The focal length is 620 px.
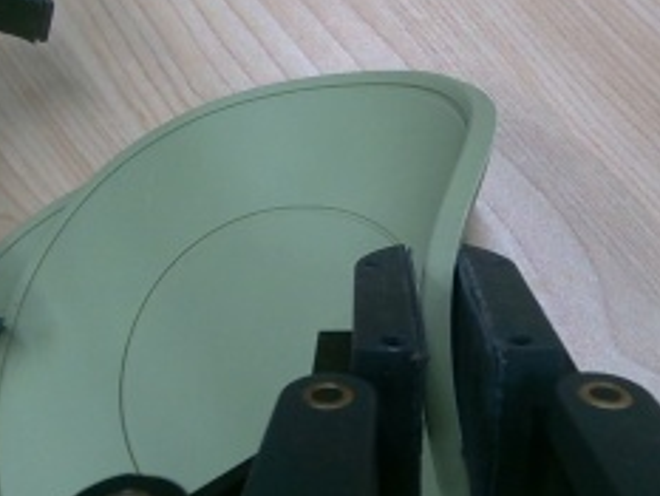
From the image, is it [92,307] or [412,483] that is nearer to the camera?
[412,483]

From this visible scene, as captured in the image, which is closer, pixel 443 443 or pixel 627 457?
pixel 627 457

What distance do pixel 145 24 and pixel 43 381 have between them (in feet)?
0.401

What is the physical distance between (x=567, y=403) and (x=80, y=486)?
125mm

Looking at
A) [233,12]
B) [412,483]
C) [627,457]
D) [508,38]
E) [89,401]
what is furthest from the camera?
[233,12]

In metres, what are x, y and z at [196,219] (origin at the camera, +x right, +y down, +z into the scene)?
(-0.036, -0.008, 0.171)

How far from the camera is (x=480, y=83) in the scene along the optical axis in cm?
18.0

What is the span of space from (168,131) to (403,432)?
0.432ft

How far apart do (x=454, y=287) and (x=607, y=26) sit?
123 millimetres

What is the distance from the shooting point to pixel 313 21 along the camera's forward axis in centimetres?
20.0

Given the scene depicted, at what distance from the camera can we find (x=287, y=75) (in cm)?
19.5

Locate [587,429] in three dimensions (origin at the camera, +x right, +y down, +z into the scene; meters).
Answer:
(0.026, 0.018, 0.060)

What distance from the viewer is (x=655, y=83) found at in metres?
0.167

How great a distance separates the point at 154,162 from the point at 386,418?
0.413 feet

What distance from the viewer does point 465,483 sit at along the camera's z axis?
8.4 centimetres

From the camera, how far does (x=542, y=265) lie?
0.159 meters

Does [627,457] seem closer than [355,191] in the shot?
Yes

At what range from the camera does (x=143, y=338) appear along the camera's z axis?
164 mm

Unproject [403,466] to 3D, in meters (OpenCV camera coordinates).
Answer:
(0.009, 0.027, 0.076)

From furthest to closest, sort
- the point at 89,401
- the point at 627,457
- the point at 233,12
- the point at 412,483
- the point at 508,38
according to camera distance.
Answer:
the point at 233,12 > the point at 508,38 > the point at 89,401 > the point at 412,483 > the point at 627,457

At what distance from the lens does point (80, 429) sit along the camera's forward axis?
0.155 meters

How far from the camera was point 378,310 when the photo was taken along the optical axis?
0.279ft

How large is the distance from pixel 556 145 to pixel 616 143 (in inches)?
0.63
